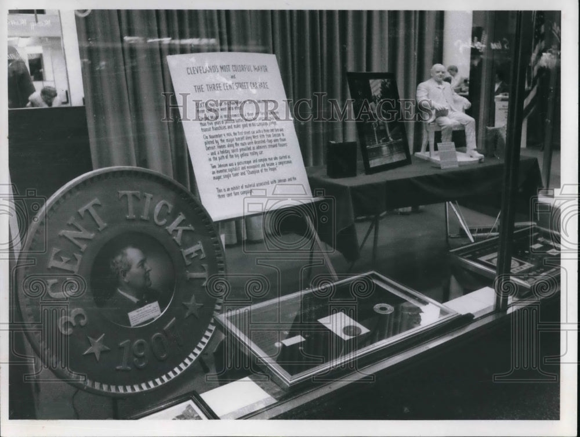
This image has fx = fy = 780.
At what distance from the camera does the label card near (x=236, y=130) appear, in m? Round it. The label card near (x=236, y=130) sits about 4.15 m away.
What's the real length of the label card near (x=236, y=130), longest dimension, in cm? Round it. I make the label card near (x=236, y=130) about 89 cm.
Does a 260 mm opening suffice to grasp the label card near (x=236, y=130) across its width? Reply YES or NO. NO
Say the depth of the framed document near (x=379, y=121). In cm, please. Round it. It's 442 cm away.
